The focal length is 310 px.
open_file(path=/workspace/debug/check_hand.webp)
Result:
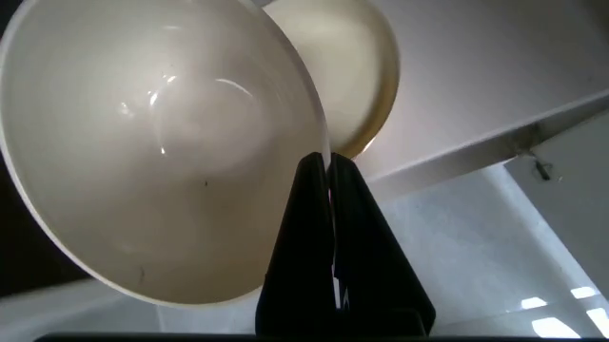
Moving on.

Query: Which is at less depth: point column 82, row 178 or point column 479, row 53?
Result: point column 82, row 178
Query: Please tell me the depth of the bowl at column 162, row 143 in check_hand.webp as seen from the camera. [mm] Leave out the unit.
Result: 184
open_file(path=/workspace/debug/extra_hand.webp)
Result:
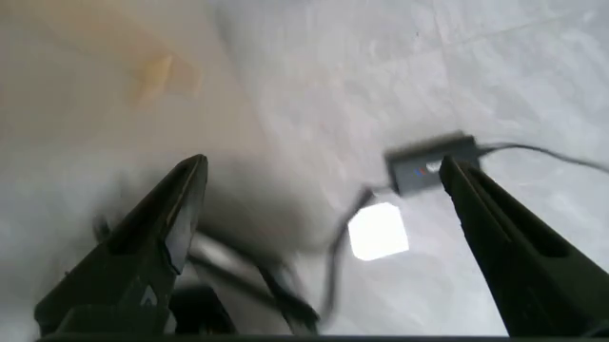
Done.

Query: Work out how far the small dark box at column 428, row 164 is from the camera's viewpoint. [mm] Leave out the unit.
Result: 724
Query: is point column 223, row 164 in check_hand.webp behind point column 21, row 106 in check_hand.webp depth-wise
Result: yes
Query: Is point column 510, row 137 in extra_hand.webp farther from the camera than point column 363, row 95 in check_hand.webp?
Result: yes
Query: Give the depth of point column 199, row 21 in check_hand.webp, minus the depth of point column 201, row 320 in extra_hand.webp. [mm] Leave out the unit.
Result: -404
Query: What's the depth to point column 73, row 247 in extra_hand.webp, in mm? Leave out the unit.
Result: 811
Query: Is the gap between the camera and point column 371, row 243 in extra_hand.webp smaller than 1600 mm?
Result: yes
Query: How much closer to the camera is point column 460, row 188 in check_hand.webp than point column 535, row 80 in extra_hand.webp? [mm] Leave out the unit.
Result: 141
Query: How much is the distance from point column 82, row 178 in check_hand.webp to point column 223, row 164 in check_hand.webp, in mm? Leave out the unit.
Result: 71
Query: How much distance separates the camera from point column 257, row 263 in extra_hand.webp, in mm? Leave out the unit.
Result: 559
